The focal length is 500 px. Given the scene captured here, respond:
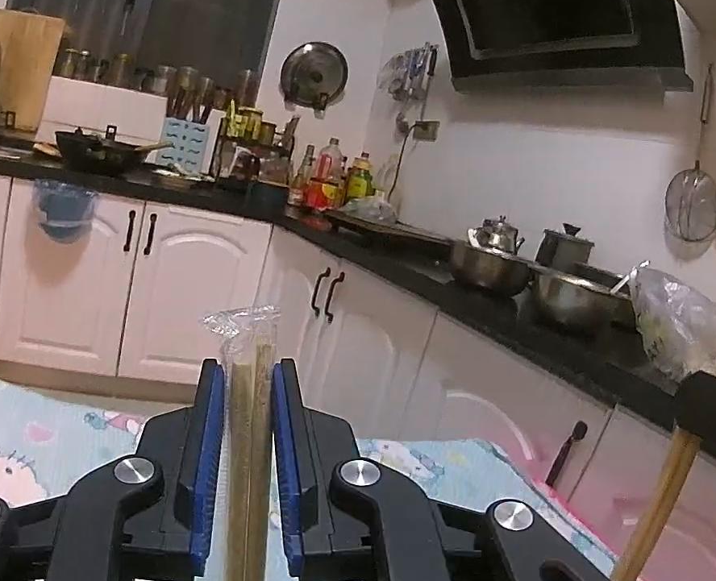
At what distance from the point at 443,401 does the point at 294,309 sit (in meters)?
0.63

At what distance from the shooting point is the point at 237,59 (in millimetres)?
1918

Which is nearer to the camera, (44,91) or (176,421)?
(176,421)

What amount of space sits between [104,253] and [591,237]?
1.35 metres

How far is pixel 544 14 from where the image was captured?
1157mm

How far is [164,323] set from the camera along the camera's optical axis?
146.7 cm

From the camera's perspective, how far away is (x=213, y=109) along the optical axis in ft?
6.13

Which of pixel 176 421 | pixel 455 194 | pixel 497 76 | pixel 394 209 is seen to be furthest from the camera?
pixel 394 209

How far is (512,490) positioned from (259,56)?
1.95 meters

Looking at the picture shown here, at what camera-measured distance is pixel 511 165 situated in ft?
4.80

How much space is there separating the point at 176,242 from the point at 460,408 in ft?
3.27

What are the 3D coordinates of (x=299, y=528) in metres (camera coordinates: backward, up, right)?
(-0.070, -0.037, -0.007)

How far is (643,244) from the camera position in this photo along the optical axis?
1.06 metres

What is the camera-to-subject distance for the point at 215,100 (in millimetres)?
1870

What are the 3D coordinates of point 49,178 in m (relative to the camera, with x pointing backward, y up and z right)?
(-1.161, 0.310, -0.845)

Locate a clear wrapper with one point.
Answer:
[245, 551]

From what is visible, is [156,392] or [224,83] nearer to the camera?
[156,392]

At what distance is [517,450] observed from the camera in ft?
2.23
